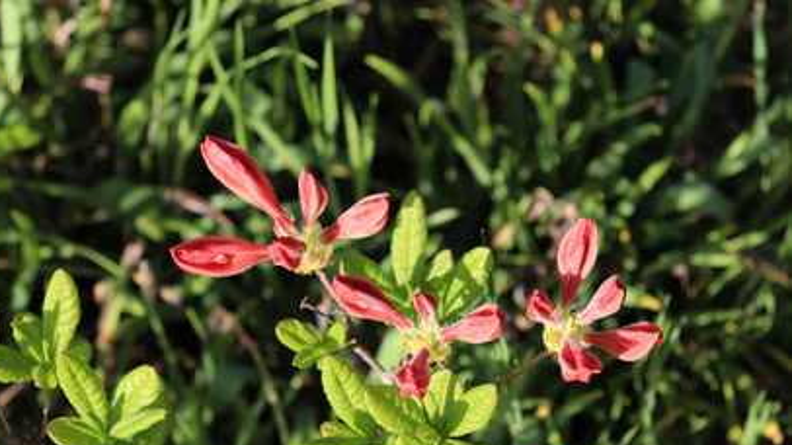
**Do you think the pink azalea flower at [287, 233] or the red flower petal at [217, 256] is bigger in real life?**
The pink azalea flower

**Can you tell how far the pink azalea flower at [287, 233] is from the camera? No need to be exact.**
18in

